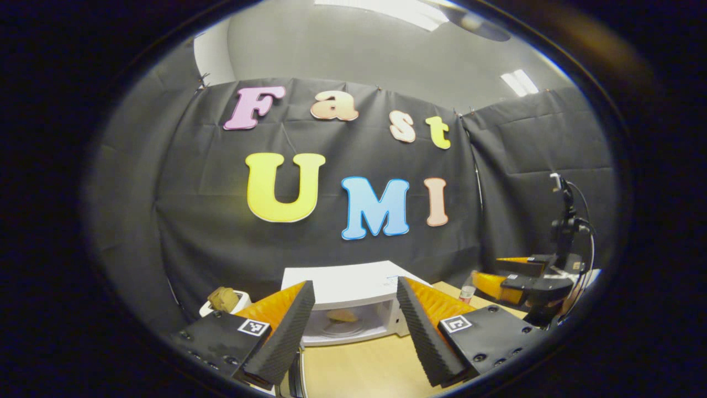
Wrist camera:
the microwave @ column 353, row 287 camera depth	0.440 m
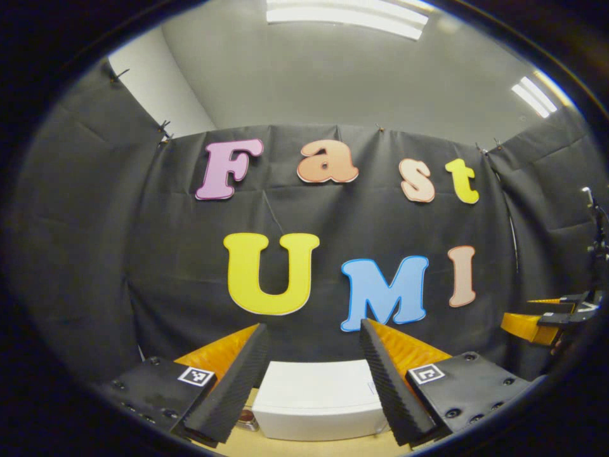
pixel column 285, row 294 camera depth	0.662 m
